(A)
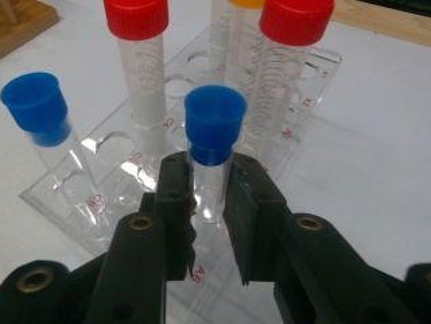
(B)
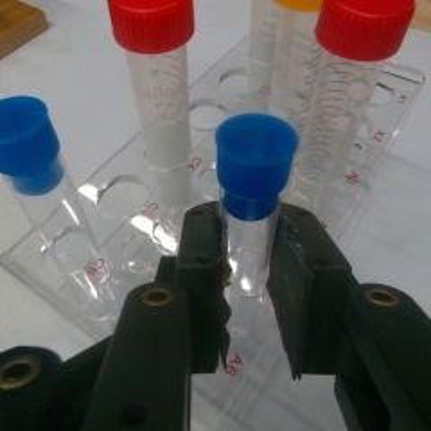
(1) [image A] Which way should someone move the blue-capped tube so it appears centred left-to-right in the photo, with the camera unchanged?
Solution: right
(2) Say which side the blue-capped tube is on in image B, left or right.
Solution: left
